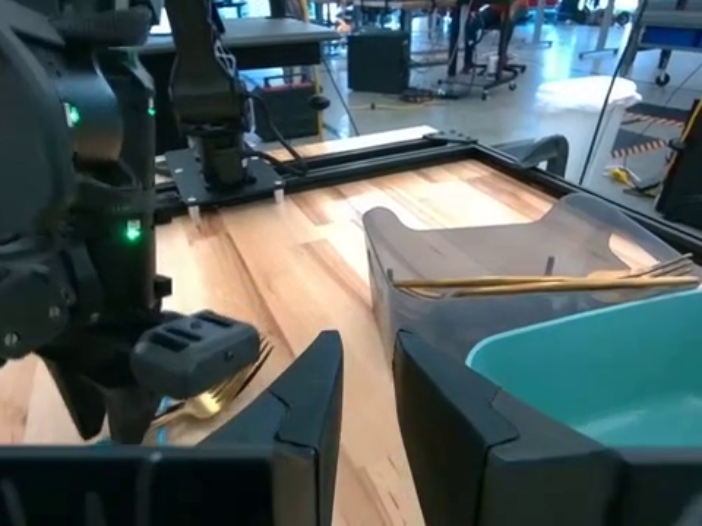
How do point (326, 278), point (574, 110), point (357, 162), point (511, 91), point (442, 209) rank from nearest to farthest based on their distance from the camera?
point (326, 278) < point (442, 209) < point (357, 162) < point (574, 110) < point (511, 91)

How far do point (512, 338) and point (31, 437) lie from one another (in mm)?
302

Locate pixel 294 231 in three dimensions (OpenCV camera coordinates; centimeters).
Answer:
(-6.4, -3.5, 53.4)

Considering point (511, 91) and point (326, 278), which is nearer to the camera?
point (326, 278)

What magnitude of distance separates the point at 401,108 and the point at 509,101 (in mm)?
945

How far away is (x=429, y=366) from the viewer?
0.086m

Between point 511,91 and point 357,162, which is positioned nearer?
point 357,162

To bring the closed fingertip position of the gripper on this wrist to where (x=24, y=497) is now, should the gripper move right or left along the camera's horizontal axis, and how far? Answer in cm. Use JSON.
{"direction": "left", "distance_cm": 3.0}

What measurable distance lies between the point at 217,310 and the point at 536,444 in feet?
1.237

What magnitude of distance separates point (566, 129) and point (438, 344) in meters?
2.179

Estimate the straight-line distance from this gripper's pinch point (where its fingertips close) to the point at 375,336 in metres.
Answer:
0.273

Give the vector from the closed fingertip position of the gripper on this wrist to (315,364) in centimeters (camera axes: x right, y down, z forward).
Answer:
(-1.2, -0.1, -2.5)

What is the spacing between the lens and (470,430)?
0.065 metres

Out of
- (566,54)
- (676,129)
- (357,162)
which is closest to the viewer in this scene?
(357,162)

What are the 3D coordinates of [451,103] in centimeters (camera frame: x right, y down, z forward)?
(86.9, -139.8, 418.9)

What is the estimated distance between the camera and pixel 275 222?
21.76 inches

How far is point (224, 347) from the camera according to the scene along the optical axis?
21.4 cm

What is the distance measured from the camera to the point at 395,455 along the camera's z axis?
0.285 m

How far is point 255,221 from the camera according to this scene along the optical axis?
1.828 ft

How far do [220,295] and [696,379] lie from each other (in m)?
0.362

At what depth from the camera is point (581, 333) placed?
0.894ft

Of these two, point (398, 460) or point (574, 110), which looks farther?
point (574, 110)

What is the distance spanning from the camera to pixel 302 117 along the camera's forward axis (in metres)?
1.469

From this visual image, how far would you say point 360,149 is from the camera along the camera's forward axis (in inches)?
28.13

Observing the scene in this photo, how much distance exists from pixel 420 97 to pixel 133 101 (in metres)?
4.459

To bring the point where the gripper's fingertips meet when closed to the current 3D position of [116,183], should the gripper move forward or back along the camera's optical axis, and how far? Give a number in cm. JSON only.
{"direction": "forward", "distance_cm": 10.3}

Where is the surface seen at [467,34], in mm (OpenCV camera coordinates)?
(1127, -2230, 4671)
